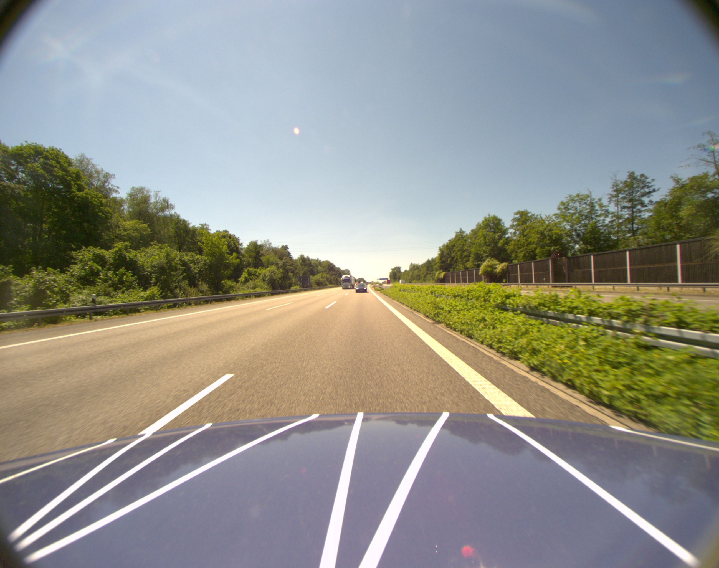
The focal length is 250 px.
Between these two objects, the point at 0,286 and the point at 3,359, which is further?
the point at 0,286

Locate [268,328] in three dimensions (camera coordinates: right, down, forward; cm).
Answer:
(-353, 159, 959)

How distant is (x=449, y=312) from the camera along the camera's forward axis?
409 inches

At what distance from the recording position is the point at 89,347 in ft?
24.0

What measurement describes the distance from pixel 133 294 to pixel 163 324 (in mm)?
8218

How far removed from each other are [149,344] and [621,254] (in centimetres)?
3518

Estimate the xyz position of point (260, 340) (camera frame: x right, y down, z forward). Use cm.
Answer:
(-306, 163, 768)

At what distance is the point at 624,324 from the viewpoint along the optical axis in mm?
4257

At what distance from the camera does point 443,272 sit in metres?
78.2

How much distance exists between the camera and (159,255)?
69.8 feet

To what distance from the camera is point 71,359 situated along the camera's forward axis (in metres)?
6.19

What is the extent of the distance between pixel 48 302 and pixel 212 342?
1377cm

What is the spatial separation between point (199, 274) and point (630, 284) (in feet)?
139

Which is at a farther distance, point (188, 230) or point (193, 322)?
point (188, 230)

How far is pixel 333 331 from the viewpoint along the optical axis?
875cm

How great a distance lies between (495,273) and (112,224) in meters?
62.3

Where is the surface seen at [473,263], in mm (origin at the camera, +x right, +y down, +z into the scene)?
(25377, -5147, 56977)

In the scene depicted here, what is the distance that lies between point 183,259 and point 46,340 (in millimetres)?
18939

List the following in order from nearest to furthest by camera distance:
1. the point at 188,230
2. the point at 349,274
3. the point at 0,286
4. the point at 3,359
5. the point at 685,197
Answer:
the point at 3,359 < the point at 0,286 < the point at 685,197 < the point at 188,230 < the point at 349,274

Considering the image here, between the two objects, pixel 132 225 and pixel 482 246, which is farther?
pixel 482 246

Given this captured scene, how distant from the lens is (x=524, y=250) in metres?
39.9

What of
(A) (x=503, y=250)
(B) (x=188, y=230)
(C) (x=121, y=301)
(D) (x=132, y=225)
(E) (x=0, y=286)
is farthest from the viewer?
(B) (x=188, y=230)

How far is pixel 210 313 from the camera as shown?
50.9ft
